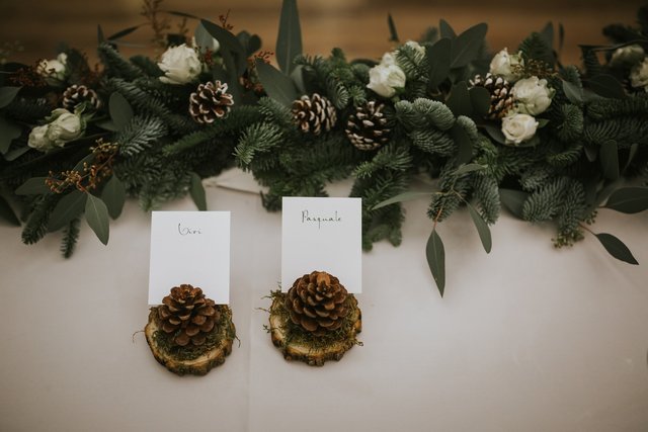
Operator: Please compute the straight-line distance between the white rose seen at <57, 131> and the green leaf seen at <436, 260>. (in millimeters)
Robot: Somewhere around 368 mm.
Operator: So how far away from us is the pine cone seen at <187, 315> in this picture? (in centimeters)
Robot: That's 56.5 cm.
